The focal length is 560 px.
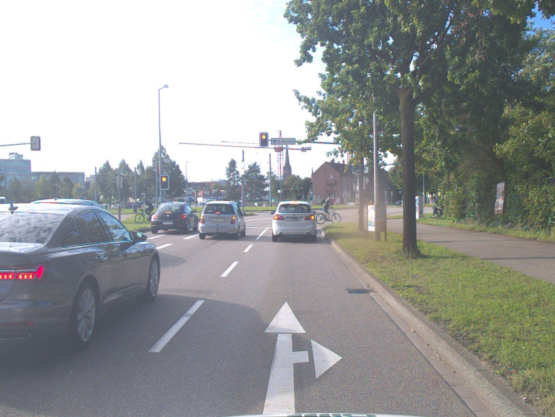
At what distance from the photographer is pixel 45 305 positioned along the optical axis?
16.5 feet

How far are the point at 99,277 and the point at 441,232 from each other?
18766mm

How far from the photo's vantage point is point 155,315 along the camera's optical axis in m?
7.95

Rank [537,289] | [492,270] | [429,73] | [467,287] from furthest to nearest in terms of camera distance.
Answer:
1. [429,73]
2. [492,270]
3. [467,287]
4. [537,289]

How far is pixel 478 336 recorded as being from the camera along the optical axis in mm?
5697

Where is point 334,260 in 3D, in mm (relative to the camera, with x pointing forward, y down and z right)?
(15332, 1365, 1582)

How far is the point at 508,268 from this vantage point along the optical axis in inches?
439

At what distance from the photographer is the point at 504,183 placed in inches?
836

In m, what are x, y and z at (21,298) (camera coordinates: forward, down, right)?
(4.83, 0.72, -2.16)

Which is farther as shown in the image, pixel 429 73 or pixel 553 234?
pixel 553 234

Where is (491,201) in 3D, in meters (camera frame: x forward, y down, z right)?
(22.40, -0.28, 8.71)

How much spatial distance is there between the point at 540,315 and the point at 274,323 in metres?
3.43

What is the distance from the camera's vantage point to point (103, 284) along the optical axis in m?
6.57

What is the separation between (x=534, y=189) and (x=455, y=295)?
37.4 feet

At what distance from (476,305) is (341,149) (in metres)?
16.2

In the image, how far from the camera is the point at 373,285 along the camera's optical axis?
10.7 m

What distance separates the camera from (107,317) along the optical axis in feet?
24.3

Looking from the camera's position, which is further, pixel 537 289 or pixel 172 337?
pixel 537 289

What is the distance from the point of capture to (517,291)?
8.77 meters

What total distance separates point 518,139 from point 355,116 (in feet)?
22.3

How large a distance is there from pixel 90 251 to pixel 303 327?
2745mm

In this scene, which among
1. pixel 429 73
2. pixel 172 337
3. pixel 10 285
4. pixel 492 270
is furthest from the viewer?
pixel 429 73

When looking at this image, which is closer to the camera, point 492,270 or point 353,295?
point 353,295
